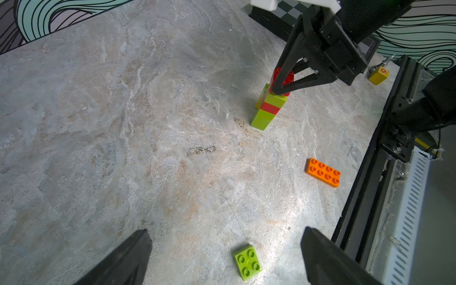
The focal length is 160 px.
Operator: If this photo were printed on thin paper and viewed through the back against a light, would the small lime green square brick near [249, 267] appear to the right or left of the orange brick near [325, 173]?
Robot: right
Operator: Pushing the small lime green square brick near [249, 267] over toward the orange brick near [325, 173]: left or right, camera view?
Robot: right
